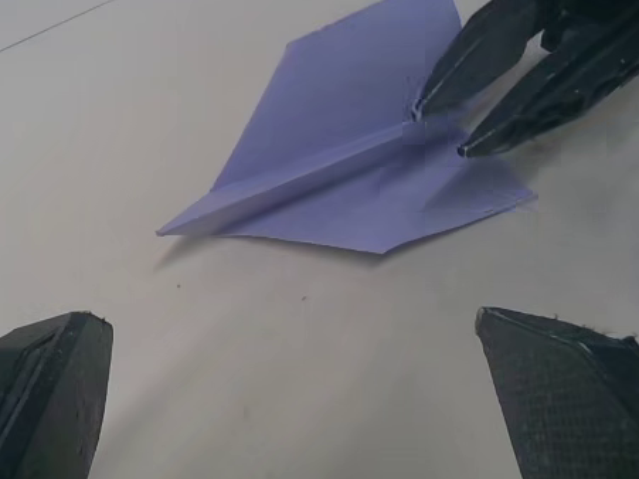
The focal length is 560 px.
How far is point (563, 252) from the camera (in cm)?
19.6
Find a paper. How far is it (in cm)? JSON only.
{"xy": [333, 166], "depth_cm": 21.1}
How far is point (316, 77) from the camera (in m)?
0.20
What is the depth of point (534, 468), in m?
0.08
